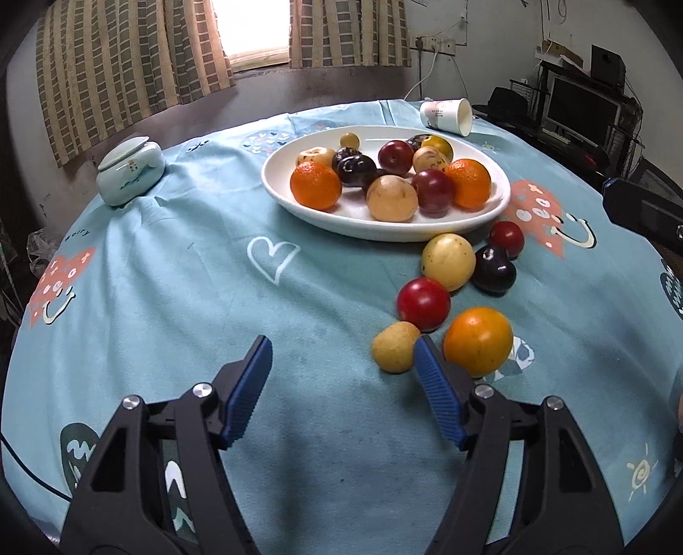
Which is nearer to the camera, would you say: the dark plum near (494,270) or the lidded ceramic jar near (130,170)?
the dark plum
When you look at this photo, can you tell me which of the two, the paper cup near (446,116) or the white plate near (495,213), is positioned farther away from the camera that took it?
the paper cup
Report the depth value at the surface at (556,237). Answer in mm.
roughly 197 millimetres
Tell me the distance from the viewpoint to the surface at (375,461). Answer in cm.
roughly 10.0 centimetres
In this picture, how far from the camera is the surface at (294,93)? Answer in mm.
roughly 846 millimetres
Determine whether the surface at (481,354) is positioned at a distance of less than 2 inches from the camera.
no
